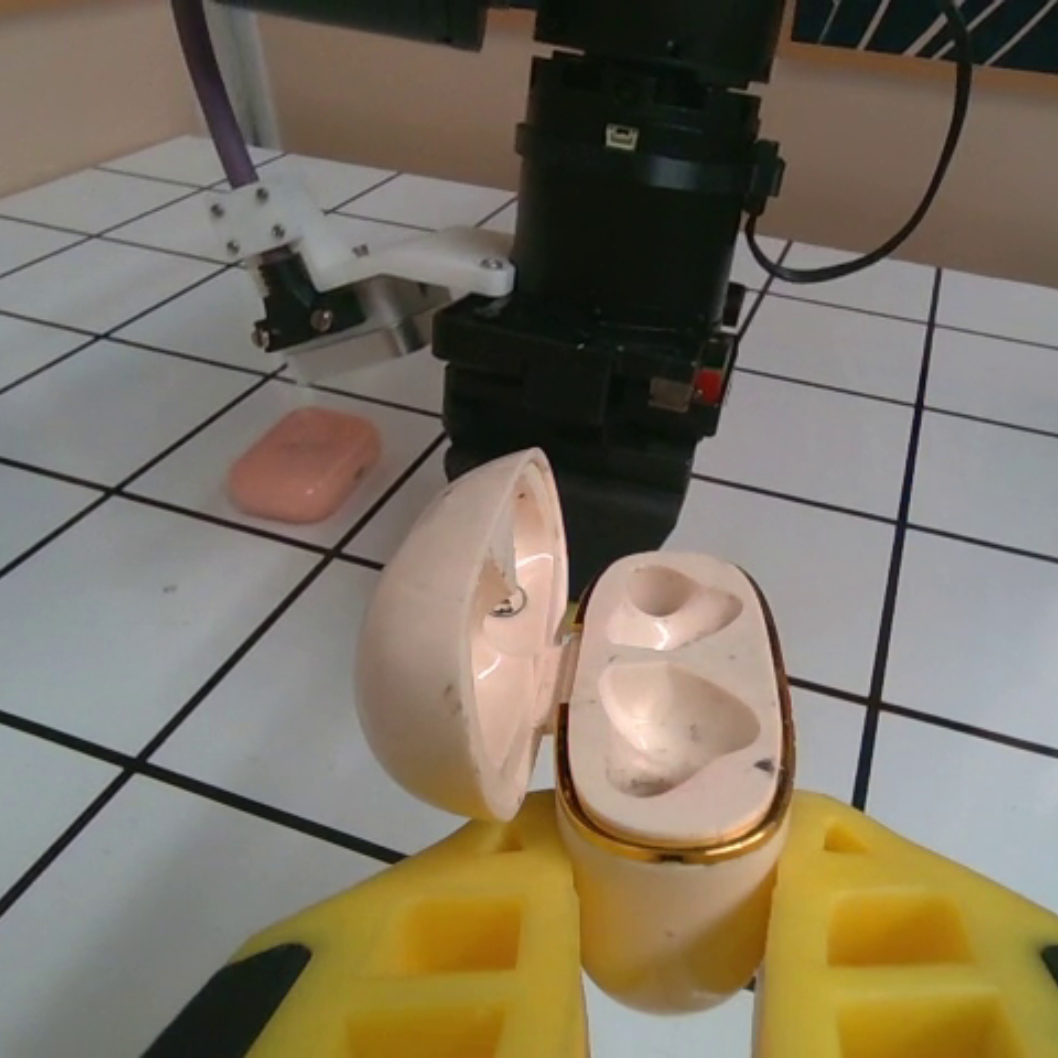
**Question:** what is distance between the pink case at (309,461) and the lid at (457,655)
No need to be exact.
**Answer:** approximately 287 mm

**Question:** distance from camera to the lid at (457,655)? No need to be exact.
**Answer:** approximately 73 mm

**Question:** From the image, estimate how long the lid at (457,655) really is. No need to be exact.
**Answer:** approximately 34 mm

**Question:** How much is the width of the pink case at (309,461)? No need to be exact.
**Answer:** approximately 56 mm

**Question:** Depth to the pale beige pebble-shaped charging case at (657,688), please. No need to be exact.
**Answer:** approximately 87 mm

